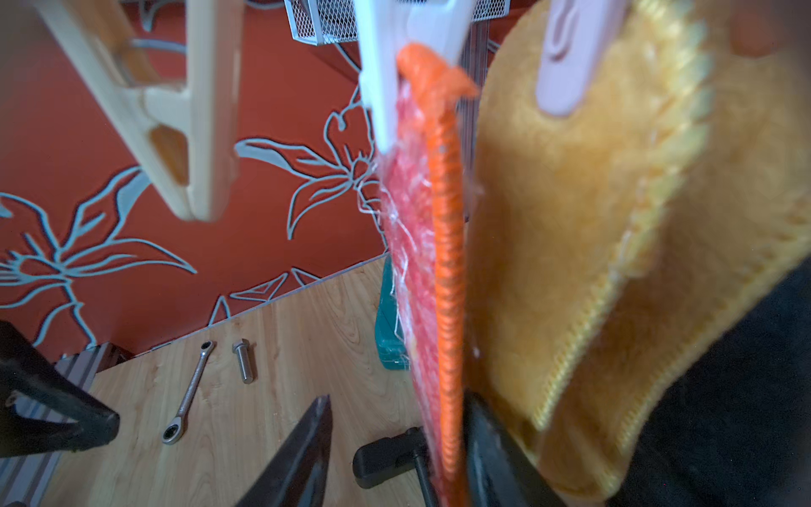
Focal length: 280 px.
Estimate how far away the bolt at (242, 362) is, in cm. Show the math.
Real size ≈ 6.4 cm
Edge pixels: (239, 340), (246, 384)
Apparent size = √((246 − 239)² + (384 − 340)²) = 45 px
Distance from the camera = focal length × real size / apparent size = 280 × 6.4 / 45 = 39.8 cm
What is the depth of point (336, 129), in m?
0.48
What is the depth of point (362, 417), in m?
0.34
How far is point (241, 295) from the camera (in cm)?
54.7
